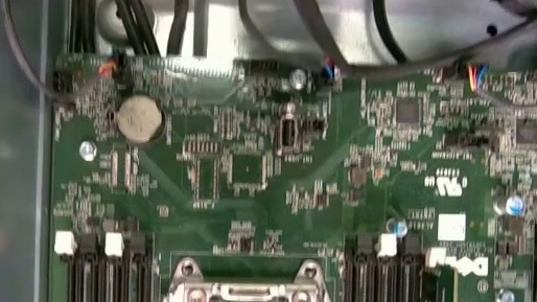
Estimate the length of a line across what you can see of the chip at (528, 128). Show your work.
True span ≈ 1.2 cm
Endpoints: (528, 119), (528, 145)
Apparent span = 145 - 119 = 26 px
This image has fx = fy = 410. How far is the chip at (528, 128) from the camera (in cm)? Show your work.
Depth = focal length * true span / apparent span = 410 * 1.2 / 26 = 18.9 cm
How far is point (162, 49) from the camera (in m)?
0.20
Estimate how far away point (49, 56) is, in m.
0.18
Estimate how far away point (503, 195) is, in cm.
19.2
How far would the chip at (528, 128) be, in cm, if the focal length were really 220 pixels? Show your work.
Depth = focal length * true span / apparent span = 220 * 1.2 / 26 = 10.2 cm
